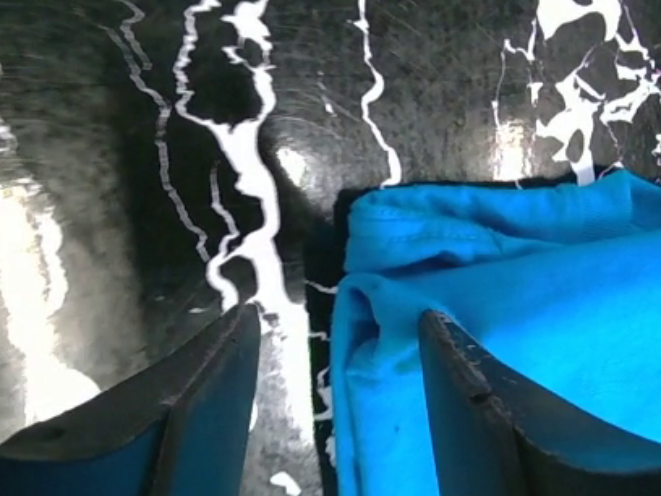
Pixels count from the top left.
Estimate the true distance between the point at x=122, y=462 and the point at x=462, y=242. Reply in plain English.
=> approx 11.8 centimetres
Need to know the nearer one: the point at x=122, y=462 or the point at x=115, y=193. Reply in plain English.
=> The point at x=122, y=462 is in front.
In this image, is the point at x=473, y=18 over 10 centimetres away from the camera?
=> yes
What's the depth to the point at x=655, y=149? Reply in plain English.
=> Depth: 19.5 centimetres.
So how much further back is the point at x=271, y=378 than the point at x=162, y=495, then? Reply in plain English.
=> Around 10.4 centimetres, I think.
